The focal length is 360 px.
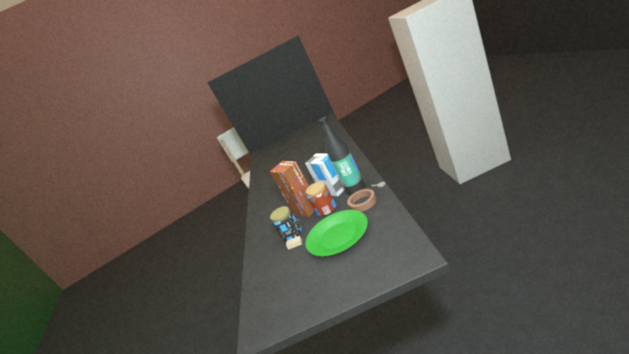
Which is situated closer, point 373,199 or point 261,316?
point 261,316

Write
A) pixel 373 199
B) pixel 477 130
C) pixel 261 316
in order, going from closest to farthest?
pixel 261 316
pixel 373 199
pixel 477 130

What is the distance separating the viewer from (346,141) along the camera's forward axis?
1.79 meters

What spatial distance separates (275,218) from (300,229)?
101 millimetres

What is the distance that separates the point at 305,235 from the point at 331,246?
14.8 cm

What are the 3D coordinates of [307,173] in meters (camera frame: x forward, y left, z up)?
(1.681, 0.034, 0.018)

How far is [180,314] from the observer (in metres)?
2.63

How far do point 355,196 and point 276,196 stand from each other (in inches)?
17.86

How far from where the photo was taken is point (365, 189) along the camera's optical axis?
128.2 centimetres

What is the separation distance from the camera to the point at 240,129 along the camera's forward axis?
7.383 feet

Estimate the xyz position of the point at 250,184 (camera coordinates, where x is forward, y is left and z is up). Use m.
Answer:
(1.879, 0.332, -0.038)

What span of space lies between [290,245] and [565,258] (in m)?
1.31

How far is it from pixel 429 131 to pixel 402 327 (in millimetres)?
1372

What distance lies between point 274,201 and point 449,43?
1372 mm

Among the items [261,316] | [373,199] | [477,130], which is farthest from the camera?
[477,130]

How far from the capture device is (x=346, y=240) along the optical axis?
1.12 meters

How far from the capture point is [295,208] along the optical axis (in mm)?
1365

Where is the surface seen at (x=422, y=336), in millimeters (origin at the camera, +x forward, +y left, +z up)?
(1648, -491, -720)

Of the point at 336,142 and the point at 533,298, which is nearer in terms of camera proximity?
the point at 336,142

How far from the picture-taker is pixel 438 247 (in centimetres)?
206.1

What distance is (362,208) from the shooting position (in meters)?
1.21

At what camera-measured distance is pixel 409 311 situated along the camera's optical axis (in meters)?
1.79
